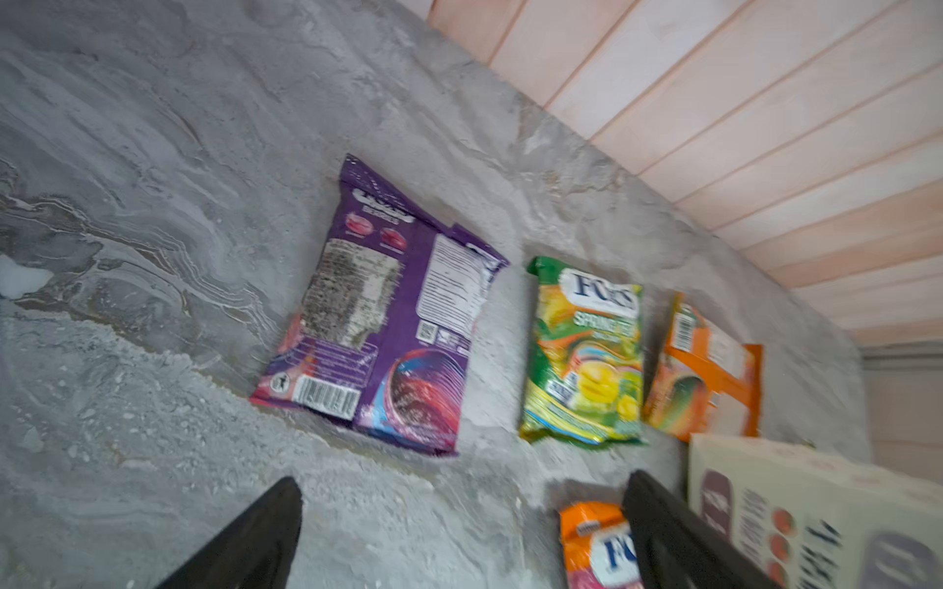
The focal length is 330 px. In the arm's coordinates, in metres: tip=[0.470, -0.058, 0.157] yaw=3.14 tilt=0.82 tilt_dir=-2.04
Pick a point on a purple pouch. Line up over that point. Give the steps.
Purple pouch: at (387, 316)
Going straight down, the gripper lands at: (377, 435)
Error right in the picture ≈ -0.001 m
Error up in the picture ≈ 0.067 m
Picture right, in the arm's axes = (cos(yaw), sin(yaw)) = (cos(3.14), sin(3.14)) = (-1.000, 0.002)
Picture up, in the arm's axes = (-sin(yaw), cos(yaw)) = (-0.002, -1.000)
Move = error right × picture right + error up × picture up = -0.001 × (-1.000, 0.002) + 0.067 × (-0.002, -1.000) = (0.001, -0.067) m
Goal = tip + move = (0.470, -0.058) + (0.001, -0.067) = (0.471, -0.125) m
Distance to move = √(0.001² + (-0.067)²) = 0.067 m
Lined up before the move (within 0.02 m)? 0.067 ≥ 0.02, so no
